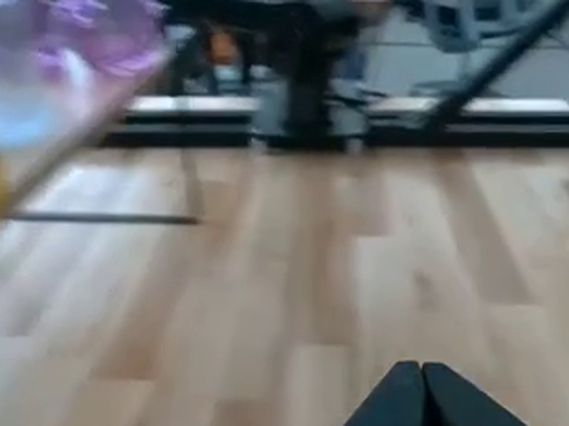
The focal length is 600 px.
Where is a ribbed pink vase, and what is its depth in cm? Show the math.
Pixel: (105, 8)
Endpoints: (48, 12), (160, 12)
Apparent size = 160 - 48 = 112 px
Actual size ≈ 6.8 cm
Distance = focal length · actual size / apparent size = 600 · 6.8 / 112 = 36.4 cm
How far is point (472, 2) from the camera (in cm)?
285.3
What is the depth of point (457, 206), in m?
0.575
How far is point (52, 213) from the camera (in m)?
0.543
